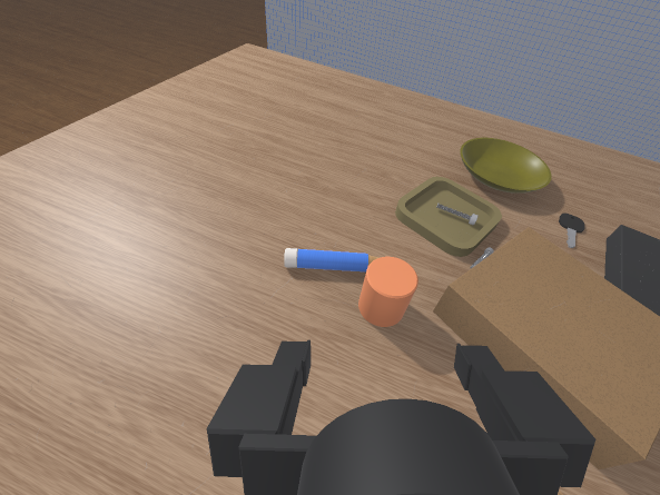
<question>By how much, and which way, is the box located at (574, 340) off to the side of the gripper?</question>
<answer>right: 14.2 centimetres</answer>
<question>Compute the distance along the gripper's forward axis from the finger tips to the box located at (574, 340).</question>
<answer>6.6 centimetres</answer>
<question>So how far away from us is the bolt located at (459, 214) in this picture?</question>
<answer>35.4 centimetres</answer>
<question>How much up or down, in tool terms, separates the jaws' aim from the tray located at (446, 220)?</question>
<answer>up: 2.9 centimetres</answer>
